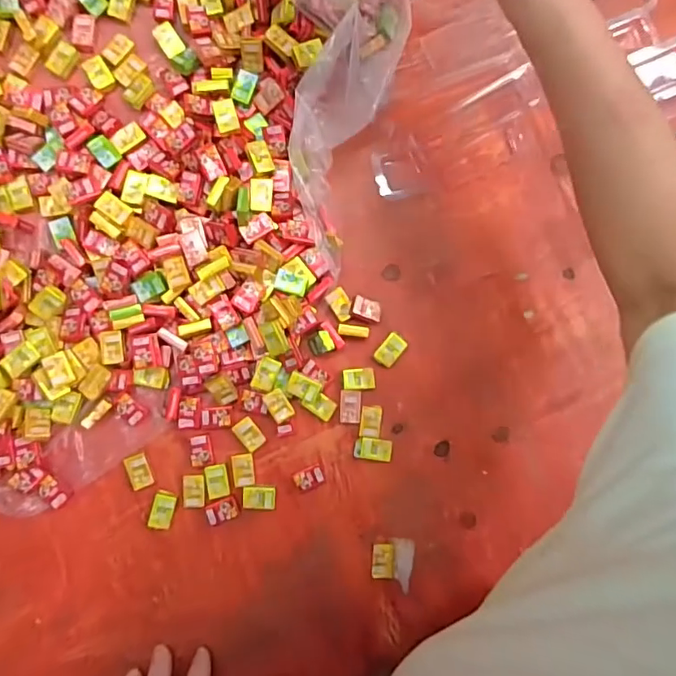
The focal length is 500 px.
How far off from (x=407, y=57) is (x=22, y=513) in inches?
18.90

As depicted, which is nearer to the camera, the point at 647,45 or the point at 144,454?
the point at 144,454

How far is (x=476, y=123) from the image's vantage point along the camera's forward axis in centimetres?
44.4

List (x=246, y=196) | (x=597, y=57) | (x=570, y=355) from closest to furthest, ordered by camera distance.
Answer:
1. (x=597, y=57)
2. (x=246, y=196)
3. (x=570, y=355)

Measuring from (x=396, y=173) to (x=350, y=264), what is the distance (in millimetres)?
87

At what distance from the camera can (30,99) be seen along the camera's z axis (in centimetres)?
40.6

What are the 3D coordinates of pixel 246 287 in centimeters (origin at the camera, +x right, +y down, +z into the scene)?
(-7.0, -3.9, 38.8)

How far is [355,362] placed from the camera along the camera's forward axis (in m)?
0.422

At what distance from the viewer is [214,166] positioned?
391 millimetres

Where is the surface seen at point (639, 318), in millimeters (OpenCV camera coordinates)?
(200, -13, 334)

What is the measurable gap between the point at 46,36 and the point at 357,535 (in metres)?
0.481

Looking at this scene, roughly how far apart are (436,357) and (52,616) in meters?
0.368

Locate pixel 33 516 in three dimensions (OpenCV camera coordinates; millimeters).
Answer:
(-237, 139, 394)

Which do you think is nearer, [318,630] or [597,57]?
[597,57]

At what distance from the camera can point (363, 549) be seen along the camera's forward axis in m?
0.414

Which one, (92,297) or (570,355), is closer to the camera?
(92,297)

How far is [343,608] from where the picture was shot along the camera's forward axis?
410 mm

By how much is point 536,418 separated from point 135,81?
1.437 feet

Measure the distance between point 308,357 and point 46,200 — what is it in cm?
24.5

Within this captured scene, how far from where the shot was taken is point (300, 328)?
40.4cm

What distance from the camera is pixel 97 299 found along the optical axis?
0.394m

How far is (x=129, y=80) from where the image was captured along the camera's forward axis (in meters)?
0.416

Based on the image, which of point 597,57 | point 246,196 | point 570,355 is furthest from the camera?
point 570,355
